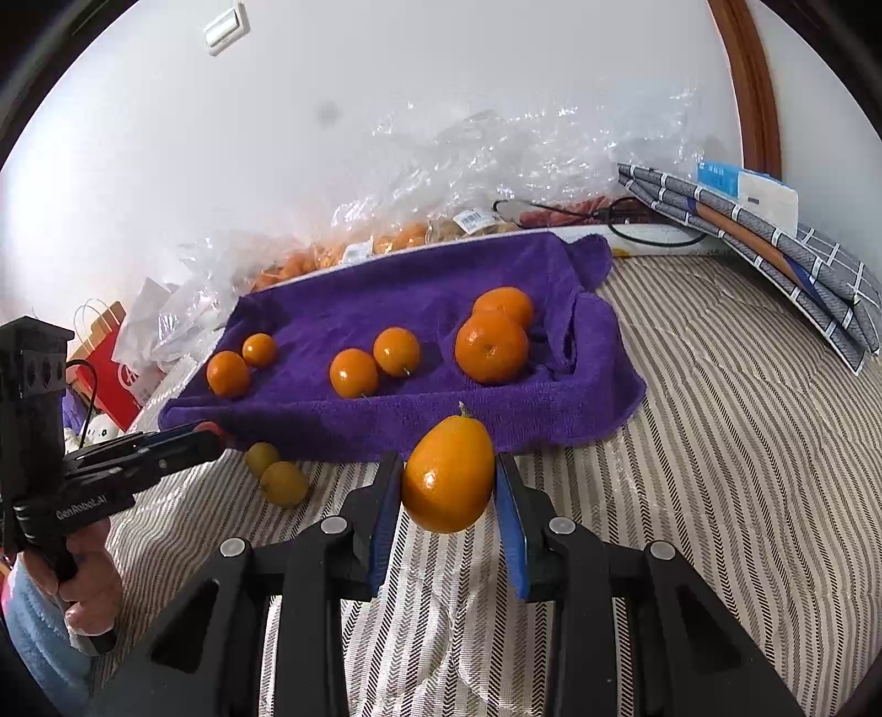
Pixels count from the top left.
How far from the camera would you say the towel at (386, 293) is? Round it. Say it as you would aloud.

Thirteen inches

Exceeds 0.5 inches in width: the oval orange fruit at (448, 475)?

Yes

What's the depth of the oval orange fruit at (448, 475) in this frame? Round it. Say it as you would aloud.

Four inches

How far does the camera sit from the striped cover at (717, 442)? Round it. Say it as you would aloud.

Five inches

